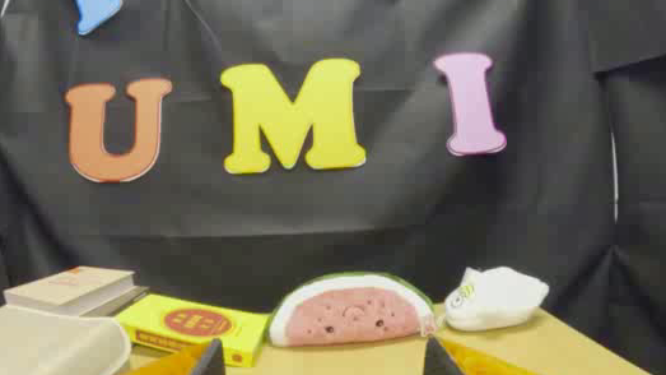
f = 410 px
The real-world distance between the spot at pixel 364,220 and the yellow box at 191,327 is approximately 52.5 cm.
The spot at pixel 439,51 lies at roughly 104.6 cm from the camera.
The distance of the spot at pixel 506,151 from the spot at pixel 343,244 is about 51.8 cm.
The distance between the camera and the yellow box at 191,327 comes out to 67.4 cm.
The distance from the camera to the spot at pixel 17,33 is 103.3 cm.
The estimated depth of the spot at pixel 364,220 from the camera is 102.7 cm.
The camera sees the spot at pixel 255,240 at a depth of 102.3 cm.
